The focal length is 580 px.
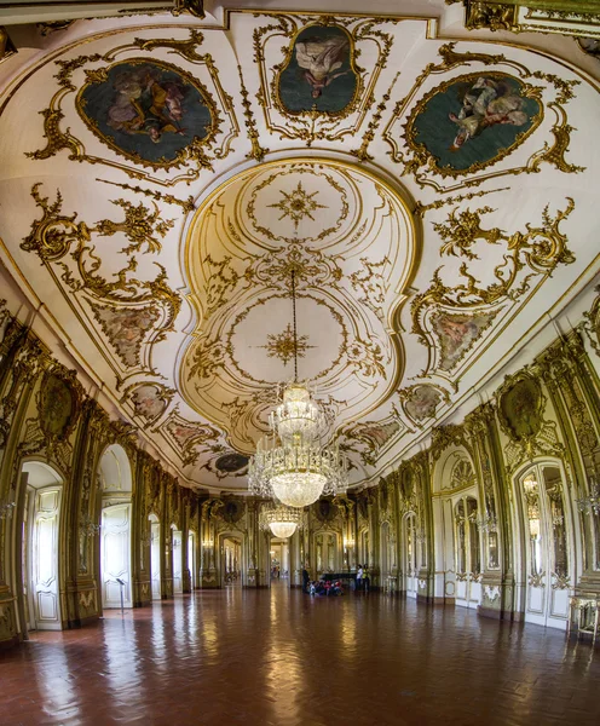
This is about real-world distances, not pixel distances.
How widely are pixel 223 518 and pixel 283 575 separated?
16.3 meters

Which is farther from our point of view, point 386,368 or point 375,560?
point 375,560

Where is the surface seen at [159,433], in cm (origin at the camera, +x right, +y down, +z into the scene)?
(-471, 237, 1942)

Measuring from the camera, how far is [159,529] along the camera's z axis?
70.7 feet

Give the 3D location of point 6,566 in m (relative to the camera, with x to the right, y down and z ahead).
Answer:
(-4.99, 3.47, 9.88)

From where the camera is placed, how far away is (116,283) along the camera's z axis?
1077 cm

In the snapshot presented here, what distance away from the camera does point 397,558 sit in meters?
22.6

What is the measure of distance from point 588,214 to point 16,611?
1131 centimetres

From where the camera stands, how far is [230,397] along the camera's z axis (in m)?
19.5

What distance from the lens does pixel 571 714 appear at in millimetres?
4930

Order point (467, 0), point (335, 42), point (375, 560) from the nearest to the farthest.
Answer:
point (467, 0)
point (335, 42)
point (375, 560)

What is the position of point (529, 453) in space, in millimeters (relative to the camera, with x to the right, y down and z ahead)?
(4869, 1914, 12336)

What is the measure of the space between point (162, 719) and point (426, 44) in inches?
284

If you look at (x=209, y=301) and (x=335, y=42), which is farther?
(x=209, y=301)

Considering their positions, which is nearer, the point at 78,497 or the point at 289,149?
the point at 289,149

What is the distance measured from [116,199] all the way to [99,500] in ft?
28.1

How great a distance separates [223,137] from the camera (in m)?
8.15

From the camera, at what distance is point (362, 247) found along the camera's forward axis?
1192 cm

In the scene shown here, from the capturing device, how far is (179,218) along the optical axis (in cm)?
967

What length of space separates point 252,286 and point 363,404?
7012 mm

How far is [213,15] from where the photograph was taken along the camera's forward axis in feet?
19.0

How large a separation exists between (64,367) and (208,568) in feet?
66.6

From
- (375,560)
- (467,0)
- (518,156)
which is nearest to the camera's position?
(467,0)
